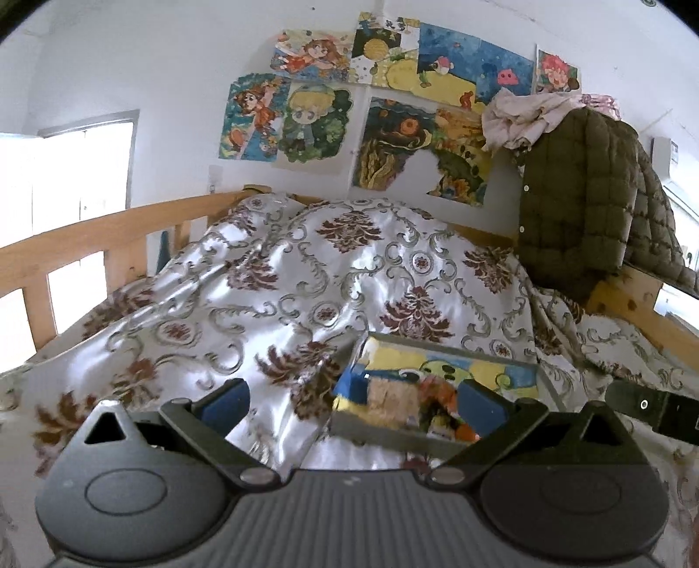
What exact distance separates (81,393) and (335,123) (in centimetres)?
116.1

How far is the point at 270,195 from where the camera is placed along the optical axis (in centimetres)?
101.4

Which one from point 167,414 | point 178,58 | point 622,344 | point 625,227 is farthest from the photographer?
point 178,58

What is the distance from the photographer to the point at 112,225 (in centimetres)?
40.7

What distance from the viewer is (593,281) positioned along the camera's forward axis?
2.396 feet

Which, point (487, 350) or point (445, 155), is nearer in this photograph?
point (487, 350)

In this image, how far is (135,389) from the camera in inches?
10.39

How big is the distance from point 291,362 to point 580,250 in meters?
0.819

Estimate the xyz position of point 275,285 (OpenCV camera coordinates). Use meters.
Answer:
(-0.157, -0.037, 0.642)

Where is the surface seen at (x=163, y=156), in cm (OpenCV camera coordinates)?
(-81.7, -63.3, 111.5)

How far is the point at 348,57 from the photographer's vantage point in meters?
0.976

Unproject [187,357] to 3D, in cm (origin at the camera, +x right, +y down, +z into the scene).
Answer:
(-18.8, 6.2, 33.1)

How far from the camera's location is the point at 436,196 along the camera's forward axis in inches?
46.41

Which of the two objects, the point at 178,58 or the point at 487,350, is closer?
the point at 487,350

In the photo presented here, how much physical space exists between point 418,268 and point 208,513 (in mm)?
757

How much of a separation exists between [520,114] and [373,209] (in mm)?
635

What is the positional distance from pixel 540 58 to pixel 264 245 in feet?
4.566

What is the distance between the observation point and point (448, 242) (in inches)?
33.49

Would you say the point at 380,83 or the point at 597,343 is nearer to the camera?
the point at 597,343

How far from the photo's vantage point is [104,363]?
27.8cm

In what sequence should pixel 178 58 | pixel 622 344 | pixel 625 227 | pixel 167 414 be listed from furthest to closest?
pixel 178 58
pixel 625 227
pixel 622 344
pixel 167 414

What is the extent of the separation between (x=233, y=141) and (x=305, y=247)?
2.393 ft

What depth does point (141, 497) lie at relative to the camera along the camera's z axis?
44 mm
